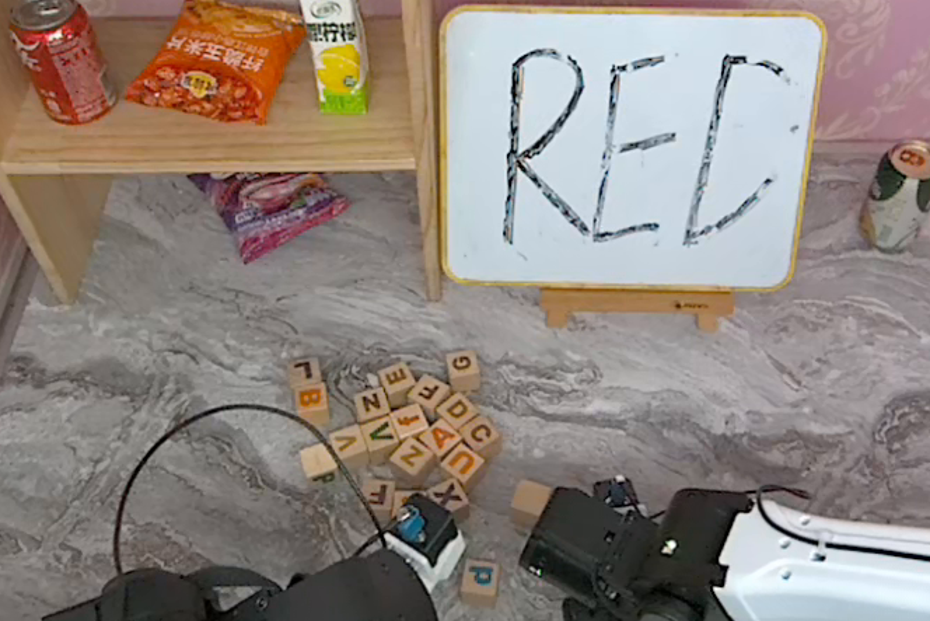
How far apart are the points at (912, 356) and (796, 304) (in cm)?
12.4
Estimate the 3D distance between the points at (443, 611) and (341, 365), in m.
0.27
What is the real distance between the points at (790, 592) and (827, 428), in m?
0.48
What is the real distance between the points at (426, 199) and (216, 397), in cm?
29.0
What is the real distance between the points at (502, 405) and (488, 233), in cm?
16.9
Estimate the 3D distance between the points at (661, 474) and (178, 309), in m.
0.52
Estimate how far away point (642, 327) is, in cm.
107.3
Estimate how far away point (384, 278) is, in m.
1.11
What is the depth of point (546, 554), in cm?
68.1
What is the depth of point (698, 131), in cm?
97.5
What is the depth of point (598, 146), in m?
0.98
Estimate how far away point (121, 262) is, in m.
1.13
